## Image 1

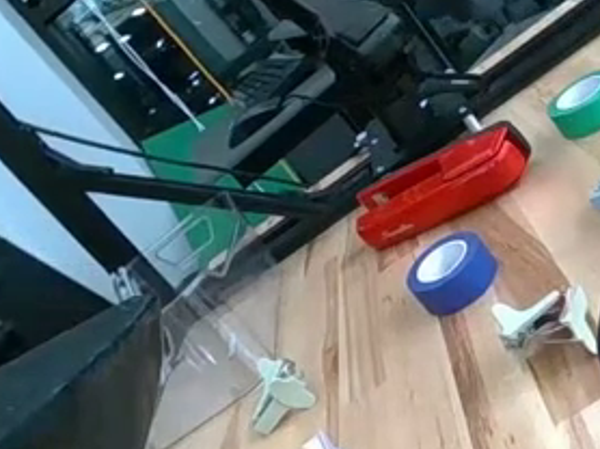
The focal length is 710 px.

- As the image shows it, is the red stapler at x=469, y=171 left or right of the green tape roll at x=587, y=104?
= left
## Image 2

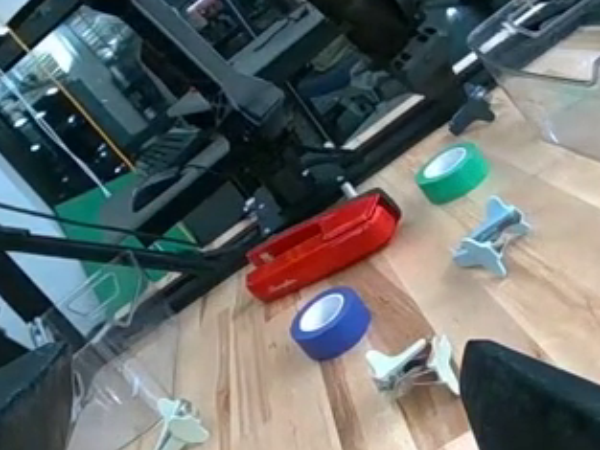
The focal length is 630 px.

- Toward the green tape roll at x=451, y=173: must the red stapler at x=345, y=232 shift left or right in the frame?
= right
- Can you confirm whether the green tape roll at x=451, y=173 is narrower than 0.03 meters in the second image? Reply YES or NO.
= NO.
